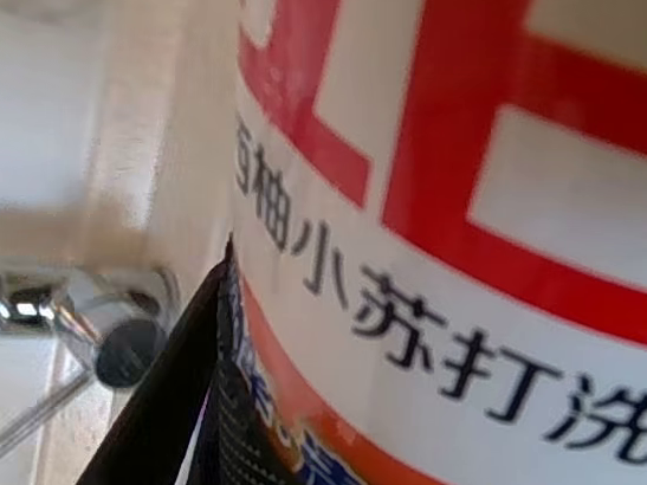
depth from camera for point 176,17

0.507 metres.

Find the depth of point 20,50.

0.467 metres.

How far off is point 215,147 from whoever took this picture?

0.480 metres.

Give me the depth of point 27,182.

0.493 metres.

Find the distance between point 27,182 and point 290,425.

0.465 metres.

